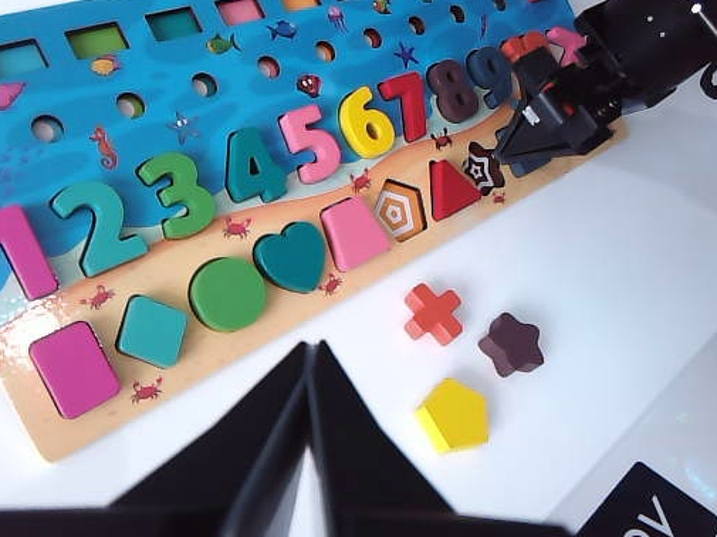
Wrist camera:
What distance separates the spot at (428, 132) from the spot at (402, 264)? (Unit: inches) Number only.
3.4
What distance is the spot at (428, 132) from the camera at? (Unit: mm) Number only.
381
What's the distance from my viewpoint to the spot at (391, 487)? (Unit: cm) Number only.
7.2
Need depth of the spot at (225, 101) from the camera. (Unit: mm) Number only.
318
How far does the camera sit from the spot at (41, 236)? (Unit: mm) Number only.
264
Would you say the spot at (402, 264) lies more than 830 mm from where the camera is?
Nope
